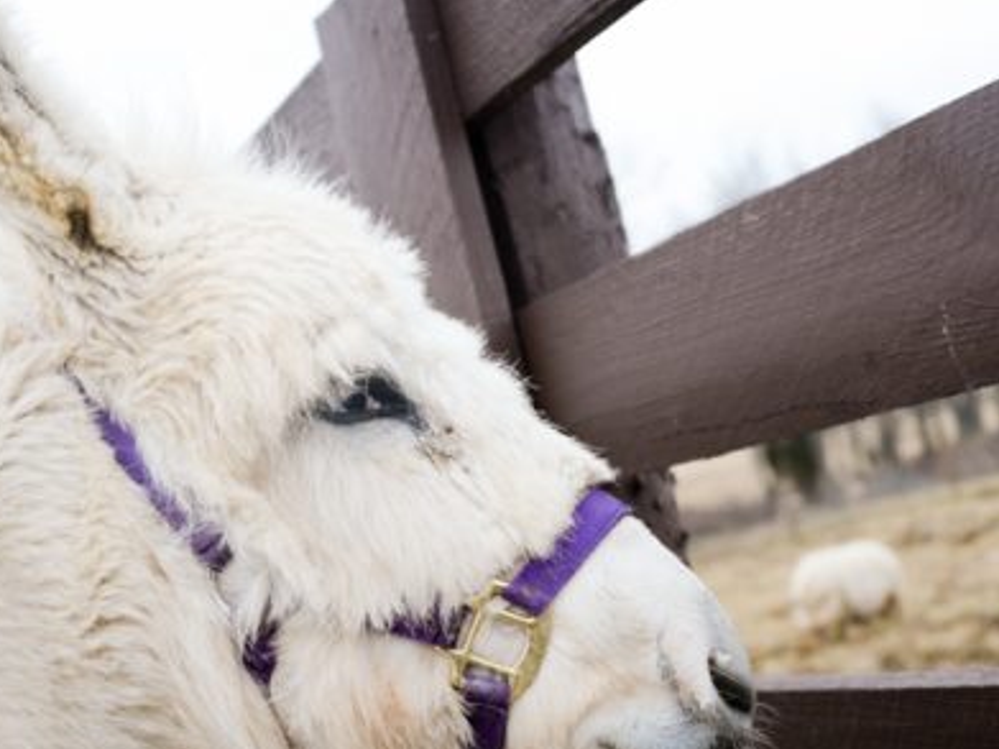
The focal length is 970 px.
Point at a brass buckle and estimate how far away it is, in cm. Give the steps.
Position in the image: (486, 632)
Edges: (491, 584), (514, 699)
Size in pixels = sqrt((514 - 491)^2 + (699 - 584)^2) = 117 px
Actual size ≈ 6.1 cm
Depth = focal length * actual size / size in pixels = 970 * 6.1 / 117 = 50.6 cm
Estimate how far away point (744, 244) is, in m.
0.54
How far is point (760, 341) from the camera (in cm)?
53.8
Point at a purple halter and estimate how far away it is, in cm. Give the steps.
Position in the image: (463, 635)
Edges: (95, 425), (540, 655)
Size in pixels = sqrt((540 - 95)^2 + (655 - 425)^2) = 501 px
Actual size ≈ 26.3 cm
Depth = focal length * actual size / size in pixels = 970 * 26.3 / 501 = 50.9 cm
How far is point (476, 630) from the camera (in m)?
0.51
